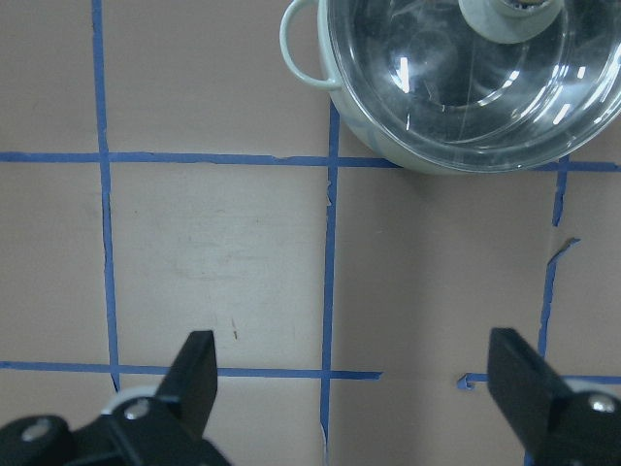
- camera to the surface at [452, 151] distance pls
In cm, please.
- Roughly 33 centimeters from the viewpoint.
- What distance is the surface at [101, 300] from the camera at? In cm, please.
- That's 49 centimeters.
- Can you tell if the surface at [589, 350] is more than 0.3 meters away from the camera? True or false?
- True
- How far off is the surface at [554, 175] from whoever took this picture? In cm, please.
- The surface at [554, 175] sits about 47 centimeters away.
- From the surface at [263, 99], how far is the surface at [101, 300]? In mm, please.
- About 276 millimeters apart.
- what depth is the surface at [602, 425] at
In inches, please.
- Estimated at 4 inches.
